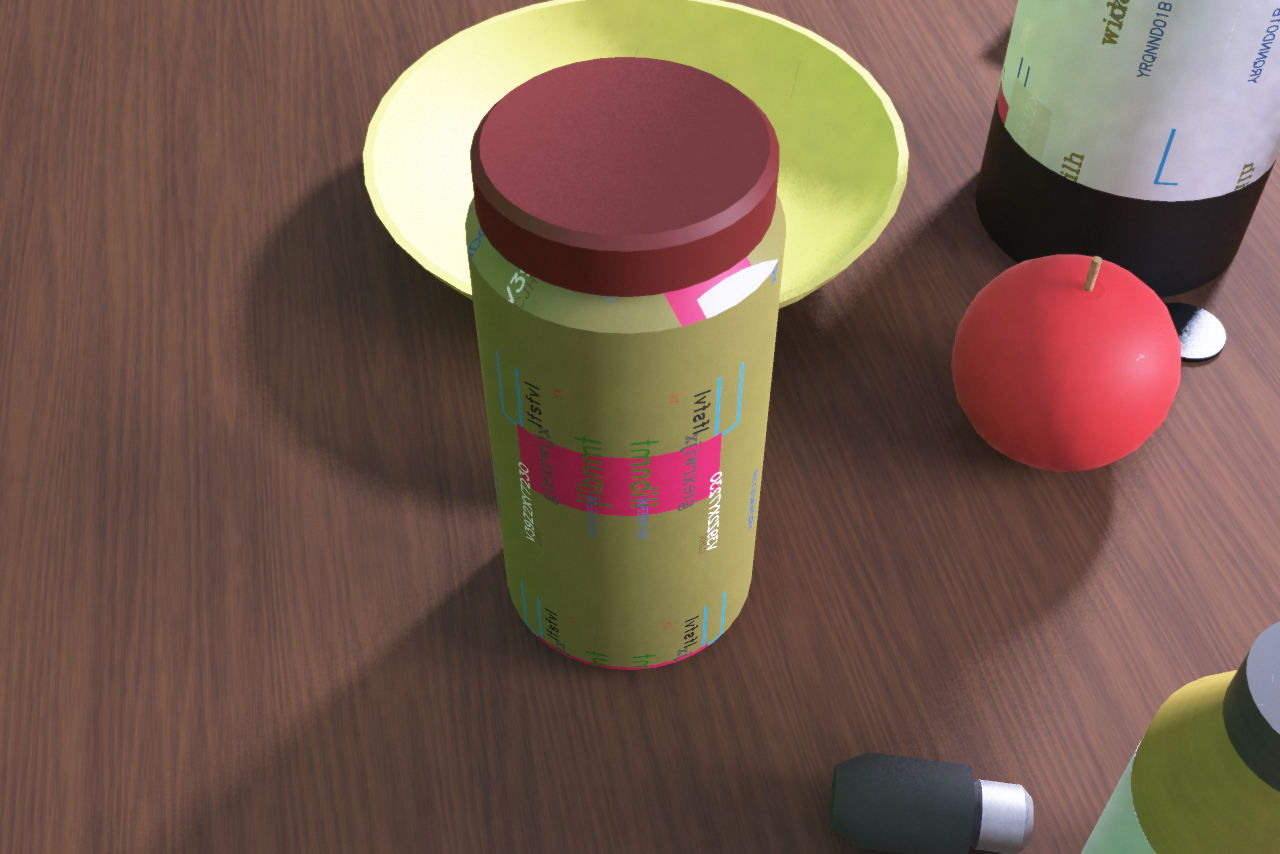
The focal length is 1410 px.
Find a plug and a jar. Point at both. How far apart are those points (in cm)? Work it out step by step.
Plug: at (926, 807), depth ≈ 31.2 cm
Jar: at (626, 349), depth ≈ 26.7 cm
Difference in the image plane ≈ 11.9 cm
Depth difference = 31.2 - 26.7 = 4.5 cm
Total distance = √(difference in the image plane² + depth difference²) = √(11.9² + 4.5²) = 12.7 cm
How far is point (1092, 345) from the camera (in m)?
0.362
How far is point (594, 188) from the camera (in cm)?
26.1
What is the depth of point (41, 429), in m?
0.413
